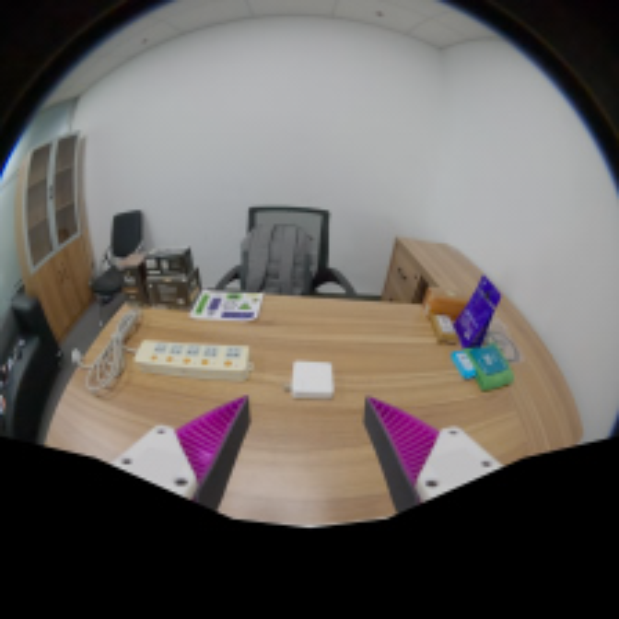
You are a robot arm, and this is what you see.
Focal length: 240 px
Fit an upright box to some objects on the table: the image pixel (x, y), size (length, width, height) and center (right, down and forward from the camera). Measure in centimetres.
1. white power strip: [194, 360]; [26.5, 6.9, 3.5]; [-24.8, 11.2, 45.4] cm
2. white square box: [310, 379]; [7.7, 7.0, 2.5]; [0.4, 14.1, 45.8] cm

